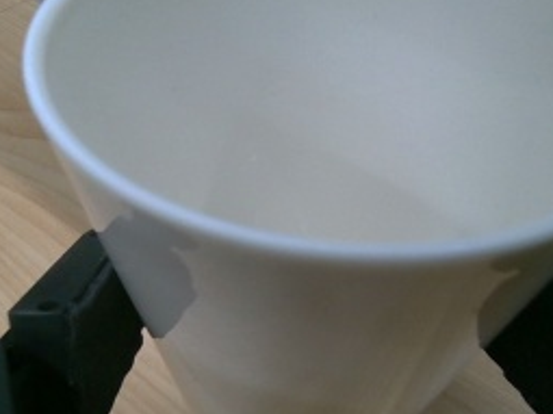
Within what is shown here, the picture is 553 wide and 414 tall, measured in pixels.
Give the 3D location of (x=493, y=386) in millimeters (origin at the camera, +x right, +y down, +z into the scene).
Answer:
(85, 71, 186)

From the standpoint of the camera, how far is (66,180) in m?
0.25

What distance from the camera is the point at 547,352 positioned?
0.249ft

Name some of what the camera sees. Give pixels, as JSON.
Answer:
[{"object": "cup", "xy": [348, 167]}]

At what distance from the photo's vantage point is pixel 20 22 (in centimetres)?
35.1

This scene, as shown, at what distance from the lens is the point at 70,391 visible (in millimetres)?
67

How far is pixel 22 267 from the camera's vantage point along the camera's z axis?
0.700 feet

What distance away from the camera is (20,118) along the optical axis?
28.0 cm

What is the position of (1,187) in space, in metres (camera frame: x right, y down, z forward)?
(-0.146, -0.010, 0.244)

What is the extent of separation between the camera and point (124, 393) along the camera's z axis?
18.0 centimetres

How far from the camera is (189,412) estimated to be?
176 mm
